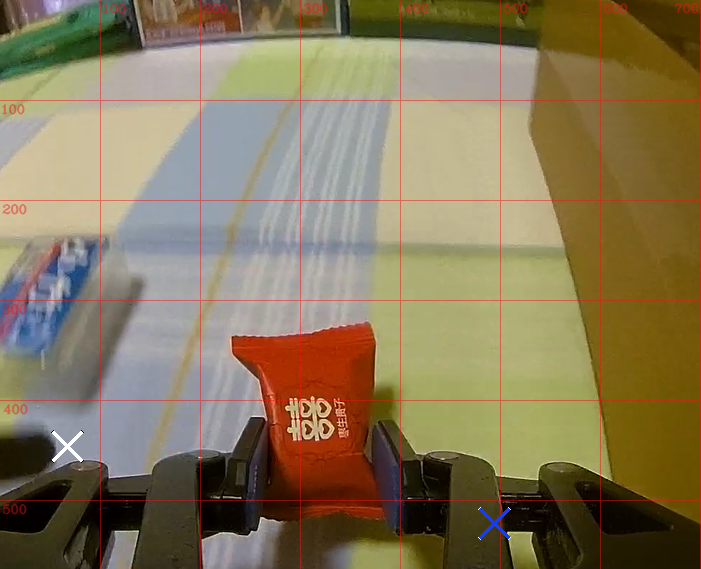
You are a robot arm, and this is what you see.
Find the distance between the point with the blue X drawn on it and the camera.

about 2.8 inches

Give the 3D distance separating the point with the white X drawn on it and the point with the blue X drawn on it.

about 7.0 inches

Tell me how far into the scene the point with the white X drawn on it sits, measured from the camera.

about 7.3 inches

